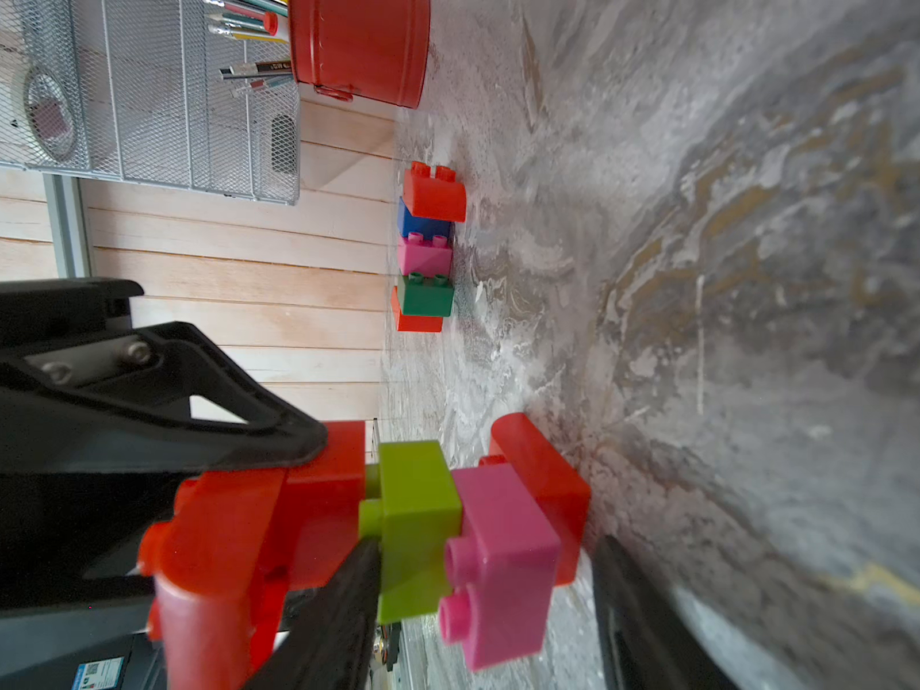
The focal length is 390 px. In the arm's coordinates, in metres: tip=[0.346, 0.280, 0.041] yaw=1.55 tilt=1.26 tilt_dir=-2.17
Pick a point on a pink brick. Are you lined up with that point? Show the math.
Pink brick: pixel (502, 559)
Going straight down, the gripper lands at: (493, 560)
Offset right in the image: about 0.014 m
Offset up in the image: about 0.005 m
Image right, in the arm's axes = (cos(yaw), sin(yaw)) = (cos(1.55), sin(1.55)) = (0.021, 1.000)
Image up, in the arm's axes = (-sin(yaw), cos(yaw)) = (-1.000, 0.021)
Move = offset right * image right + offset up * image up = 0.014 * (0.021, 1.000) + 0.005 * (-1.000, 0.021) = (-0.005, 0.014) m
Goal = tip + move = (0.346, 0.280) + (-0.005, 0.014) = (0.341, 0.294) m
Distance to move = sqrt((-0.005)^2 + 0.014^2) = 0.015 m
Lined up (within 0.02 m)? 0.015 < 0.02, so yes
